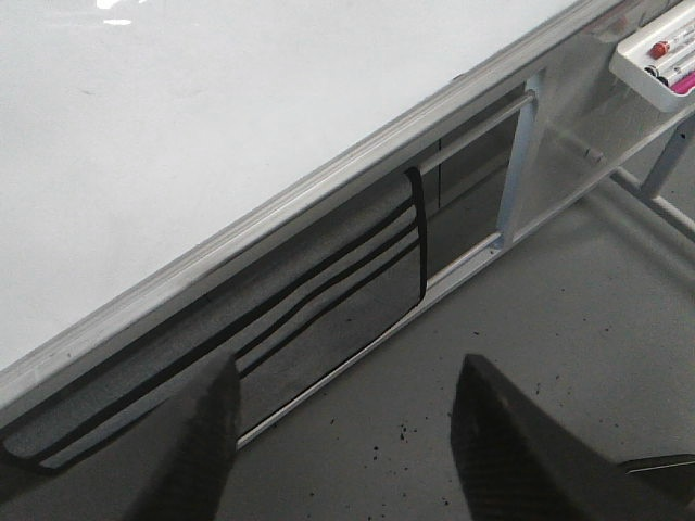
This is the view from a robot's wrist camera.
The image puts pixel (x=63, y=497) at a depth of 0.063m.
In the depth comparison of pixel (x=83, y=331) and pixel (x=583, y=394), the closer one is pixel (x=83, y=331).
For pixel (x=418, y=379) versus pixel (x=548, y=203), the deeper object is pixel (x=418, y=379).
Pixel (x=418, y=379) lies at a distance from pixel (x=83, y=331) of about 0.848m.
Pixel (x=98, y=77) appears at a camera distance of 0.275m.
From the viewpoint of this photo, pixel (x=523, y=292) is 1.134m away.
